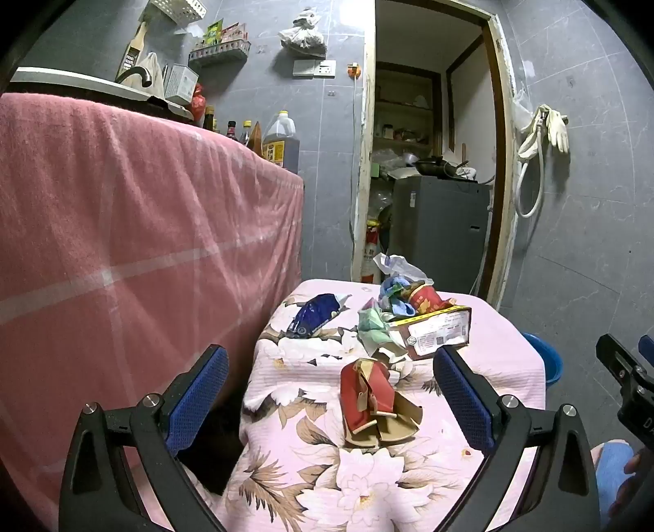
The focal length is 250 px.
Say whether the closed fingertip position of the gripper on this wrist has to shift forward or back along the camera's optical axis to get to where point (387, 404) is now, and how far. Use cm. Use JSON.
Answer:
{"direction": "forward", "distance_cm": 6.5}

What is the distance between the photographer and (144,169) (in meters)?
0.12

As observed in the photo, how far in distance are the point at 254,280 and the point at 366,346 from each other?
19.3 centimetres

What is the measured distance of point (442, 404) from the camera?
0.23 metres

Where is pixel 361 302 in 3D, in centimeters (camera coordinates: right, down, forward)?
(6.3, 5.2, 48.0)

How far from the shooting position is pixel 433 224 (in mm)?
1299

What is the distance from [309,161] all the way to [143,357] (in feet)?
2.94

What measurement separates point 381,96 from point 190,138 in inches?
93.42

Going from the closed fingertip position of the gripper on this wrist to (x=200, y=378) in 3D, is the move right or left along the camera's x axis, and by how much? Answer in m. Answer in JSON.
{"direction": "left", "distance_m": 0.048}

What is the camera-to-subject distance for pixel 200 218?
8.09 inches

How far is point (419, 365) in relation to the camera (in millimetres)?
282

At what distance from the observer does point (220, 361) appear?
98 millimetres

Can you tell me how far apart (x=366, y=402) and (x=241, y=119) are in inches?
41.19

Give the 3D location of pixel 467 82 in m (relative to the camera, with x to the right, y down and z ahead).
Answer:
(1.094, -1.526, 1.298)

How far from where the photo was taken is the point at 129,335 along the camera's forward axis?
0.13 m

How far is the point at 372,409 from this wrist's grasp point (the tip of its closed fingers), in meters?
0.10

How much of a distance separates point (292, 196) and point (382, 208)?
60.19 inches

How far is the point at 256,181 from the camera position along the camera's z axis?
348 millimetres

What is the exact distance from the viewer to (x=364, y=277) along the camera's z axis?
6.312 ft

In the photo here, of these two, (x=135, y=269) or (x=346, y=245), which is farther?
(x=346, y=245)

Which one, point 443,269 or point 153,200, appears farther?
point 443,269

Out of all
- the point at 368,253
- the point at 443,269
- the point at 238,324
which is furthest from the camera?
the point at 368,253

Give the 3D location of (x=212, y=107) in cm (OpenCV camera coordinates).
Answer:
(-39.6, -57.3, 64.5)

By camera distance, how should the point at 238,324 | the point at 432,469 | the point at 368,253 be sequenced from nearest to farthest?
1. the point at 432,469
2. the point at 238,324
3. the point at 368,253

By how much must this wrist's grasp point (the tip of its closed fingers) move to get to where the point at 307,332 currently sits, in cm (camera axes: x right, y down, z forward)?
(-2.9, 4.4, 21.2)

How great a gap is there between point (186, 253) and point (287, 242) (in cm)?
42.4

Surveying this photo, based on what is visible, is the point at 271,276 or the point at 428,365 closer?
the point at 428,365
